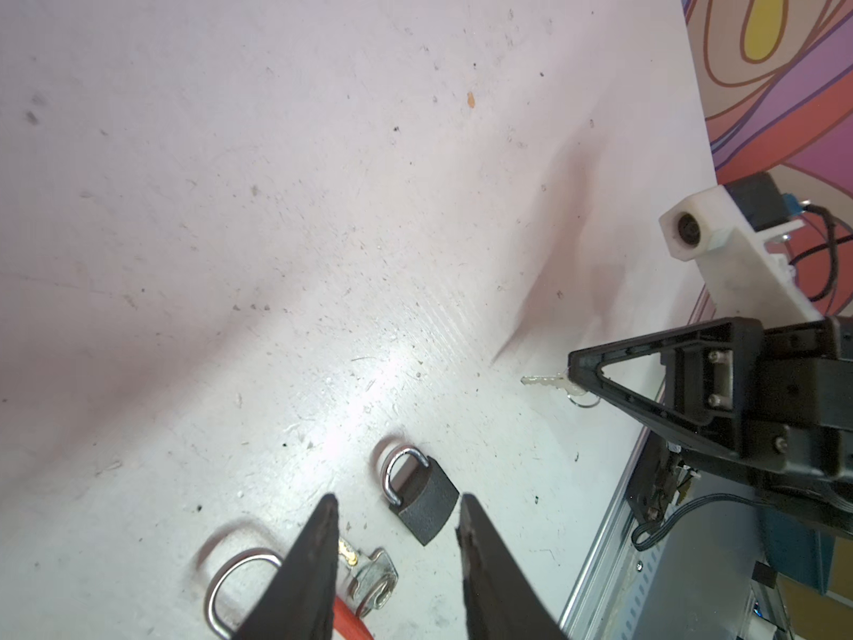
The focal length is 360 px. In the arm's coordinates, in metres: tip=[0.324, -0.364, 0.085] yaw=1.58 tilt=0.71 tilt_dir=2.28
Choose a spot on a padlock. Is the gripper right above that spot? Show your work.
Padlock: pixel (424, 505)
Going straight down, the gripper lands at: (300, 436)
Offset right in the image ≈ 0.060 m
Offset up in the image ≈ -0.042 m
Image right, in the arm's axes = (cos(yaw), sin(yaw)) = (cos(1.58), sin(1.58)) = (-0.009, 1.000)
Image up, in the arm's axes = (-sin(yaw), cos(yaw)) = (-1.000, -0.009)
Move = offset right × image right + offset up × image up = 0.060 × (-0.009, 1.000) + (-0.042) × (-1.000, -0.009) = (0.041, 0.060) m
New position = tip + move = (0.324, -0.364) + (0.041, 0.060) = (0.365, -0.304) m
Distance to move = √(0.041² + 0.060²) = 0.073 m
Lined up (within 0.02 m)? 0.073 ≥ 0.02, so no
